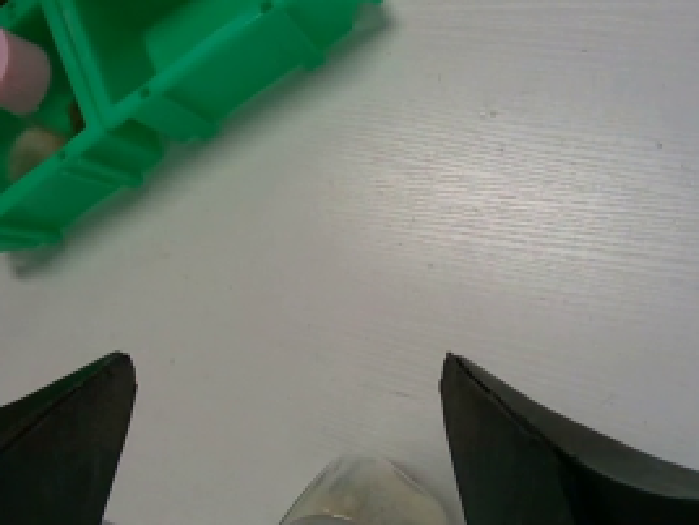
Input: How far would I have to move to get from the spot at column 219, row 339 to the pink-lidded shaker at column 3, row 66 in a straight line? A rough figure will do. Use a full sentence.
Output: The straight-line distance between the spot at column 219, row 339 and the pink-lidded shaker at column 3, row 66 is 22 centimetres.
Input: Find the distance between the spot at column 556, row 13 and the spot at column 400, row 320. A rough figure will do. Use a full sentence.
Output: The 3D distance between the spot at column 556, row 13 and the spot at column 400, row 320 comes to 20 centimetres.
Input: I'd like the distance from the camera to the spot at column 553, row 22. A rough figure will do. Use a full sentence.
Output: The estimated depth of the spot at column 553, row 22 from the camera is 35 centimetres.
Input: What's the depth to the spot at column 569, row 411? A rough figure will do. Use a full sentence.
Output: The depth of the spot at column 569, row 411 is 32 centimetres.
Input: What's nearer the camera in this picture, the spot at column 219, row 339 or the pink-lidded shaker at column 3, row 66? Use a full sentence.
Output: Of the pink-lidded shaker at column 3, row 66 and the spot at column 219, row 339, the one nearer the lens is the pink-lidded shaker at column 3, row 66.
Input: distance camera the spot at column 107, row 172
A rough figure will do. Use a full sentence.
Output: Seen from the camera, the spot at column 107, row 172 lies at a depth of 39 centimetres.
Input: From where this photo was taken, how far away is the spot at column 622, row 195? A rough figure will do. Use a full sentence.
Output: The distance from the camera to the spot at column 622, row 195 is 33 centimetres.
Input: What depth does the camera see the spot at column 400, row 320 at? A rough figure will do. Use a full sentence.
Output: The camera sees the spot at column 400, row 320 at a depth of 36 centimetres.
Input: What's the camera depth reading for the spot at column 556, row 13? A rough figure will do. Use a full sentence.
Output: The camera's distance to the spot at column 556, row 13 comes out to 35 centimetres.
